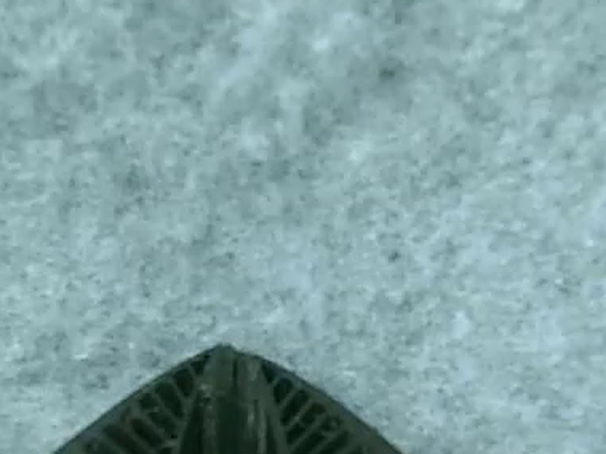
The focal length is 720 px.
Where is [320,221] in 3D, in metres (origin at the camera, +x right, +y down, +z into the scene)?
(0.003, -0.001, 0.108)

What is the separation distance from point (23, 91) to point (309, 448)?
6.5cm

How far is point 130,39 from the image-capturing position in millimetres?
102

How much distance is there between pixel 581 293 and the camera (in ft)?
0.358

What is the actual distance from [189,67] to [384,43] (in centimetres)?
2.8

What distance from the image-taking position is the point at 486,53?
0.101 metres

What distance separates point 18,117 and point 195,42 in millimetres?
28

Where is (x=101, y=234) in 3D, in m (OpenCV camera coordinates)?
(-0.031, 0.001, 0.109)

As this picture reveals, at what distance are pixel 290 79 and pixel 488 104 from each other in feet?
0.093

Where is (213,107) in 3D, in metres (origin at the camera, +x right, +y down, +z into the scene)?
(-0.013, -0.017, 0.104)

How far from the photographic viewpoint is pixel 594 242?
0.352 ft

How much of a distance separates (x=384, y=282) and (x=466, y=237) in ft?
0.045

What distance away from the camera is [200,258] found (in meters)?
0.109

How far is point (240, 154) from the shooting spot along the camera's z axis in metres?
0.105

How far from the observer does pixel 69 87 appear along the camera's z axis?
103mm

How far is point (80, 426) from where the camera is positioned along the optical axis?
4.59 inches

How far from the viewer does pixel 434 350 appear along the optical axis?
11.2 centimetres

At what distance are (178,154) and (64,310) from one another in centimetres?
3.1
